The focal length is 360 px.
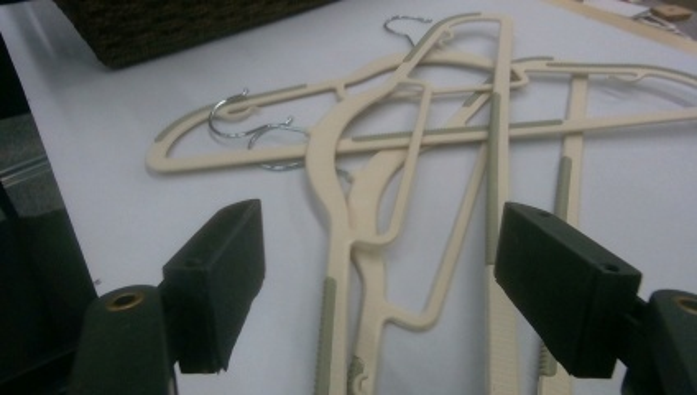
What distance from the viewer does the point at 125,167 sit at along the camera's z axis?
234 mm

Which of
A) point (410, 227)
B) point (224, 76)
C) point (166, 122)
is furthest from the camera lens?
point (224, 76)

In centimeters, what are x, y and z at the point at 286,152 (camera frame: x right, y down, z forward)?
(-4.1, -3.0, 24.1)

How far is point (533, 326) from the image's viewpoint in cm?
8.6

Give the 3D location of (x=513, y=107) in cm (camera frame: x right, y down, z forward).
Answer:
(13.0, -7.0, 27.9)

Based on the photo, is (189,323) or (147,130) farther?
(147,130)

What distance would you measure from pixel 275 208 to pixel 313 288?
0.058m

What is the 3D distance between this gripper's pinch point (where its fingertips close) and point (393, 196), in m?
0.108

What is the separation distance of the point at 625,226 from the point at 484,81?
159mm

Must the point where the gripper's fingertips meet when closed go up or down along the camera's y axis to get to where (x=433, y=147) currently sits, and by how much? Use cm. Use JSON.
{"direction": "up", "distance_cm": 4.1}

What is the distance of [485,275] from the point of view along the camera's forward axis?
18.4 centimetres

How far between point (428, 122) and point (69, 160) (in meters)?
0.250

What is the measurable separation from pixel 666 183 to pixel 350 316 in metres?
0.219

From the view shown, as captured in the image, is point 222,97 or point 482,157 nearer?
point 482,157

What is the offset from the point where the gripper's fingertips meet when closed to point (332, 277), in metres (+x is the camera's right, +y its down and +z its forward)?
(-0.016, 0.034, 0.070)

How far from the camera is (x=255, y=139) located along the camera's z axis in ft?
0.830

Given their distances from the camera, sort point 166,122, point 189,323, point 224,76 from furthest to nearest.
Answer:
point 224,76, point 166,122, point 189,323

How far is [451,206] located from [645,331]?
0.151 metres

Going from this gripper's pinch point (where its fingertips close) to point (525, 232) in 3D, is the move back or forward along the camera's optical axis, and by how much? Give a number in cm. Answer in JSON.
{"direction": "back", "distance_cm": 2.4}

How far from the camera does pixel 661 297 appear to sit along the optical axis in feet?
0.218

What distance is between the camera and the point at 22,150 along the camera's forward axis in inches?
43.88

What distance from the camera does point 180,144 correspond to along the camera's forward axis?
0.250 m

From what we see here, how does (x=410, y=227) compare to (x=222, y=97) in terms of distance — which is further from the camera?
(x=222, y=97)

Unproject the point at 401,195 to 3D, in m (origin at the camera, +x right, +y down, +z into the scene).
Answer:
(0.033, -0.002, 0.218)

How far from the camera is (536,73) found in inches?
12.28

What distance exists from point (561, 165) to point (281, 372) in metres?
0.212

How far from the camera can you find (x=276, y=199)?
217 millimetres
